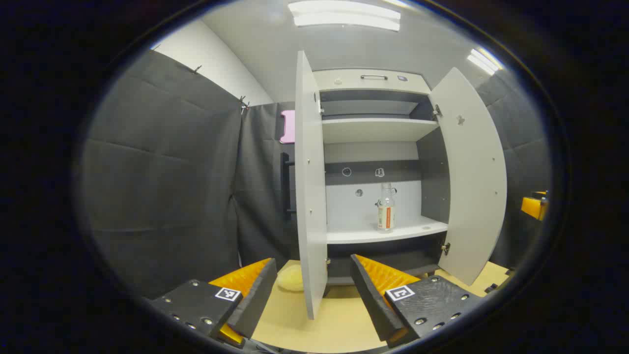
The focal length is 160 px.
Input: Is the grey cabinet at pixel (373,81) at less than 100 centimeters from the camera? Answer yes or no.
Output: Yes.
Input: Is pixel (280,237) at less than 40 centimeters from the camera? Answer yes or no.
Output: No.
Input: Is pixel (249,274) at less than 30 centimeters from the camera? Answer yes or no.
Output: Yes.
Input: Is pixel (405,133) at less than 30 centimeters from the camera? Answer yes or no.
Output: No.
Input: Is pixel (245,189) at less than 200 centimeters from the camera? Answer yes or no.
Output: Yes.
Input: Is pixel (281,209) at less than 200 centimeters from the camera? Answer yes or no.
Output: Yes.
